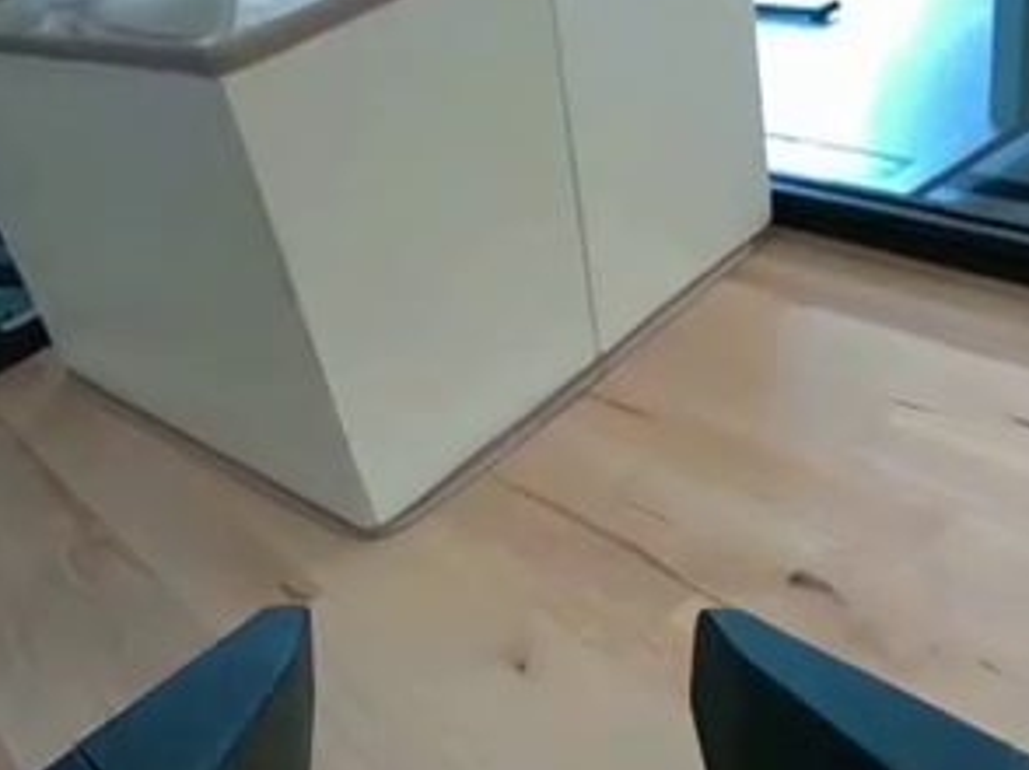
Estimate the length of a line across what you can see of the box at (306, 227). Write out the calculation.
Actual span: about 37.9 cm
Endpoints: (31, 291), (761, 122)
Span in the image = sqrt((761 - 31)^2 + (291 - 122)^2) = 749 px
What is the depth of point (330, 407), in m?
0.435
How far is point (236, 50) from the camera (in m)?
0.353
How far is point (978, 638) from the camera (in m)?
0.357
